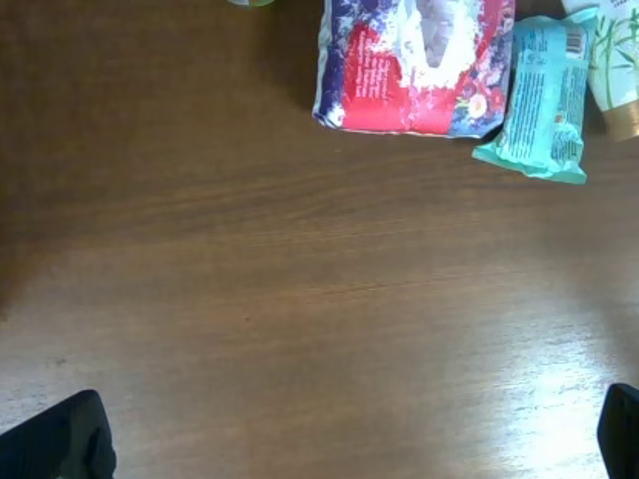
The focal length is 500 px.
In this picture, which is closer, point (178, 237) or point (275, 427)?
point (178, 237)

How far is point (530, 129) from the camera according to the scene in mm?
348

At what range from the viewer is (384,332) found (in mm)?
407

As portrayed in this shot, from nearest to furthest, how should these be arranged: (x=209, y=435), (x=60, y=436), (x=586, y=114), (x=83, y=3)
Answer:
(x=60, y=436) < (x=83, y=3) < (x=586, y=114) < (x=209, y=435)

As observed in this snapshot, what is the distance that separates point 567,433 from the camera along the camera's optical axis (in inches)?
17.04

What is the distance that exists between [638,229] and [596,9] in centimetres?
18.4

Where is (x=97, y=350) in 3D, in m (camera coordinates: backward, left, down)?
(-0.397, 0.170, 0.086)

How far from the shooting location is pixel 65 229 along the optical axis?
38.1 centimetres

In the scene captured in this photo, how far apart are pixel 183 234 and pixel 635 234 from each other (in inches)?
14.64

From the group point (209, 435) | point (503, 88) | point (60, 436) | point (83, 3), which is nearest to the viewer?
point (60, 436)

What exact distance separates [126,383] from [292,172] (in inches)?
8.28

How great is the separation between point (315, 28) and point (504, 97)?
0.478ft

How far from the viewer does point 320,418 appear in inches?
16.42

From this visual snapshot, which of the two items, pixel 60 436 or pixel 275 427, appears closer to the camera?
pixel 60 436

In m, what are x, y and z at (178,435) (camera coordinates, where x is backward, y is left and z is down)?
(-0.413, 0.113, 0.159)

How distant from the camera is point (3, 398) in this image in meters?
0.399

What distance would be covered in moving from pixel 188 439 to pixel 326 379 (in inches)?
4.80

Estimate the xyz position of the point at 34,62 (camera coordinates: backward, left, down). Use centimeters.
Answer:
(-36.1, 19.8, -12.4)

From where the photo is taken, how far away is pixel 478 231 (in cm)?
39.7

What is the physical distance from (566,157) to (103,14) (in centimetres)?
34.5

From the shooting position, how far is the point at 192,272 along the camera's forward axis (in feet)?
1.283

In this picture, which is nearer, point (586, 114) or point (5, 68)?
point (5, 68)

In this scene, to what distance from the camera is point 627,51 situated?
33.4cm
